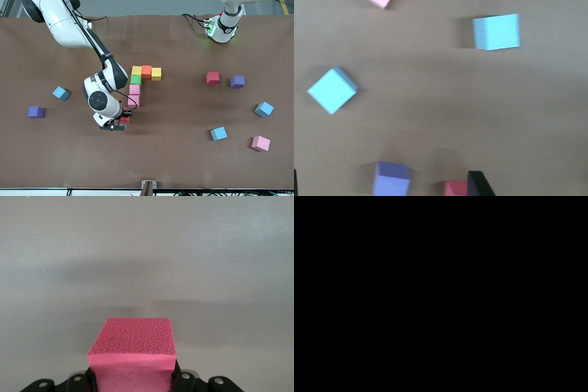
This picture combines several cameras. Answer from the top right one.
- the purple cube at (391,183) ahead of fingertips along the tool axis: 376mm
